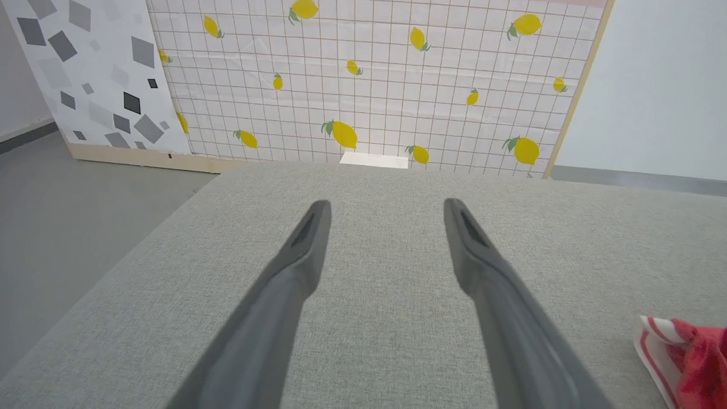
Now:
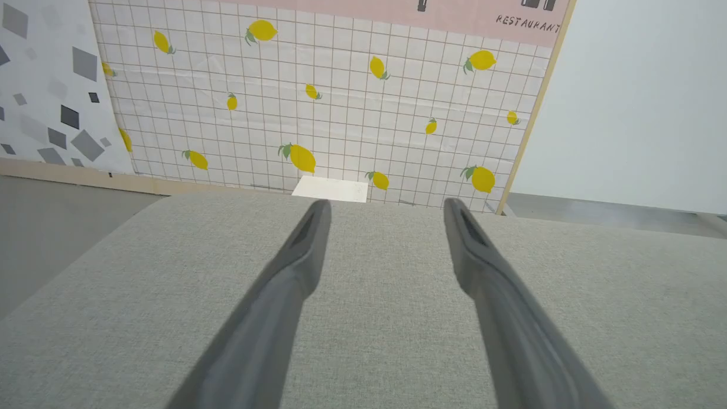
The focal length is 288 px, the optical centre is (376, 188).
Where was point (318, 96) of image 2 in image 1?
[359, 71]
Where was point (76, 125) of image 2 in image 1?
[138, 110]
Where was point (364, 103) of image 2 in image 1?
[405, 76]
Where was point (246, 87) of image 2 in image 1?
[290, 66]
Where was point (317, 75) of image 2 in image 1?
[358, 51]
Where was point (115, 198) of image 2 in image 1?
[175, 177]
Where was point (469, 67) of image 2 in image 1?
[513, 33]
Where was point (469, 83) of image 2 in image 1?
[513, 50]
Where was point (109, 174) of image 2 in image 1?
[169, 155]
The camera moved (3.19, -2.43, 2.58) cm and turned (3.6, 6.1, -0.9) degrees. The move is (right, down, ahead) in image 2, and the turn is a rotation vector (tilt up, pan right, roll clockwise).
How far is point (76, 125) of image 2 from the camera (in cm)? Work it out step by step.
Match in image 1: (138, 110)
Lens distortion: too large to triangulate
Depth by eye: about 86.8 cm
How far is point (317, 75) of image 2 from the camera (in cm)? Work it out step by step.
Match in image 1: (358, 51)
Lens distortion: small
Corrected for the turn = (358, 51) rotated by (-3.6, -6.1, 0.9) degrees = (330, 71)
Parallax in x = 330 - 317 = 13 px
Pixels from centre = 330 - 376 = -46 px
Depth = (focal length * move right - pixels from centre * move ahead) / parallax = (288 * 3.19 - (-46) * 2.58) / 13 = (918.72 - (-118.68)) / 13 = 1037.4 / 13 = 79.8 cm
